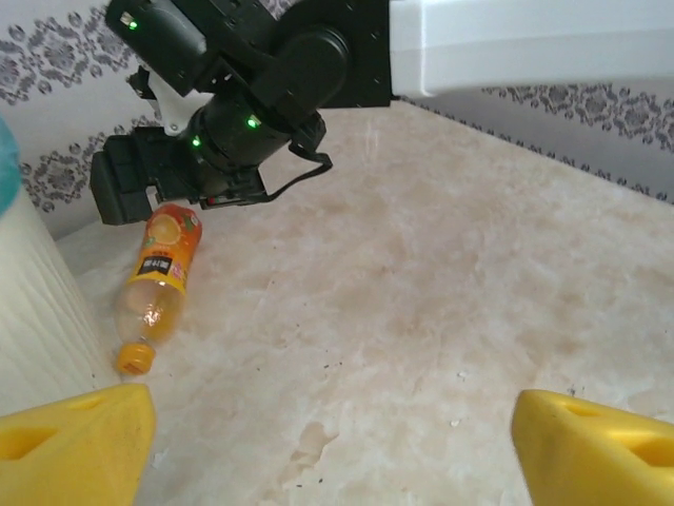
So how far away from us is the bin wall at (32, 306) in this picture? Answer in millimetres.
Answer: 252 millimetres
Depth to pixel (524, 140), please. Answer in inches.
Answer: 29.8 inches
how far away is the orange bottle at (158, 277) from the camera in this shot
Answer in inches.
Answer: 16.2 inches
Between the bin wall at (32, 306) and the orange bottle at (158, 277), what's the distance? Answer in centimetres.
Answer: 16.1 centimetres
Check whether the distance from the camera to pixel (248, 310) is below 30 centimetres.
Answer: No
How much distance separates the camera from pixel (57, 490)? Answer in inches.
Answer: 2.5 inches
